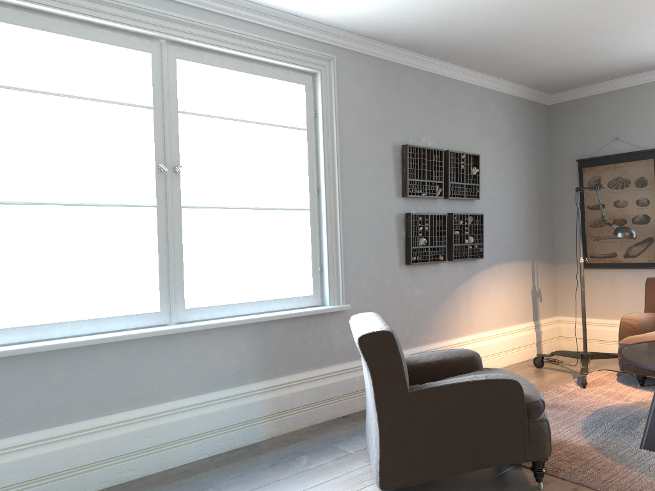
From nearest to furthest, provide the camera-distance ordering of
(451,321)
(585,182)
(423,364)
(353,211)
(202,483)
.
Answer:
(202,483) < (423,364) < (353,211) < (451,321) < (585,182)

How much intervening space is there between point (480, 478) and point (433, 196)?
8.01 ft

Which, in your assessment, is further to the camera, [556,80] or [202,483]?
[556,80]

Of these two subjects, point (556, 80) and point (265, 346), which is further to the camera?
point (556, 80)

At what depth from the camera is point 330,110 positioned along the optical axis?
13.2 ft

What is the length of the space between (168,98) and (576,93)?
175 inches

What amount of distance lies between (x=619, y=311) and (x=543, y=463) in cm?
353

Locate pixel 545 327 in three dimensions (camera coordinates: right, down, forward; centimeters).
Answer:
(227, 90, 592)

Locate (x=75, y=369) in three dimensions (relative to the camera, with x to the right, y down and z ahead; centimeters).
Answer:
(-127, 65, 286)

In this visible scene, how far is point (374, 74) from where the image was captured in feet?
14.4

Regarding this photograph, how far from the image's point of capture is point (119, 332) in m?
3.03

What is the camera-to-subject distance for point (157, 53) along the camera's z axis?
10.7 ft

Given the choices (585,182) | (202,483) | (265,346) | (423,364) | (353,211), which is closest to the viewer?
(202,483)

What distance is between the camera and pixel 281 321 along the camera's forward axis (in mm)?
3716

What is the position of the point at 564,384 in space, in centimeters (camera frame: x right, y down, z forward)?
(185, 112, 444)

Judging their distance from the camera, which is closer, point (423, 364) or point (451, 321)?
point (423, 364)

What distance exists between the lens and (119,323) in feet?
10.0

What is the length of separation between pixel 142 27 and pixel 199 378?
2.01 meters

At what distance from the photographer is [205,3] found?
3.39m

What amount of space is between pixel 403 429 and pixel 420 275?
85.3 inches

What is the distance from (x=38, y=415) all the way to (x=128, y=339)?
1.76 feet

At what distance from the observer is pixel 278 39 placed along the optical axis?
3777 millimetres

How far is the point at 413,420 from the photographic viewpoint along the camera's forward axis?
2.62 meters
